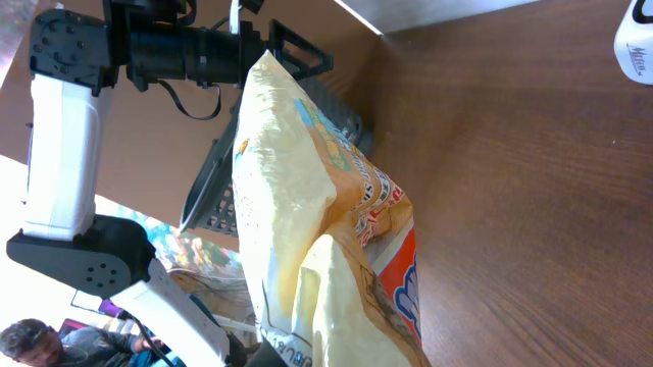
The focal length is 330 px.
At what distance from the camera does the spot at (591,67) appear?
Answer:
385 mm.
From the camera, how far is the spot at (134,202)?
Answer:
895 mm.
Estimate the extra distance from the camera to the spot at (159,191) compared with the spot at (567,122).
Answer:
528 mm.
